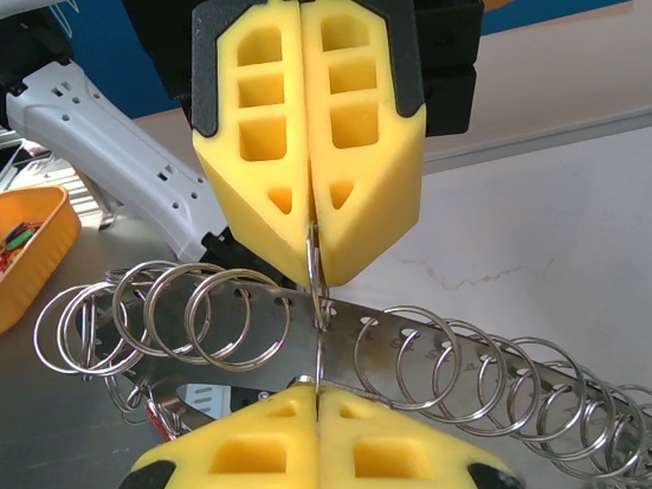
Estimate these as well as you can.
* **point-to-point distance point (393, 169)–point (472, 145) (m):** 0.67
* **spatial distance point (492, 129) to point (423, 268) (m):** 0.33
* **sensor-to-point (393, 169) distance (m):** 0.09
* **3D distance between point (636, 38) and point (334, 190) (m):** 0.76
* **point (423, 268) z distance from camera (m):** 0.52
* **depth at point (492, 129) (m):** 0.73
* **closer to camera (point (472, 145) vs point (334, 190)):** point (334, 190)
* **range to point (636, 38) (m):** 0.65
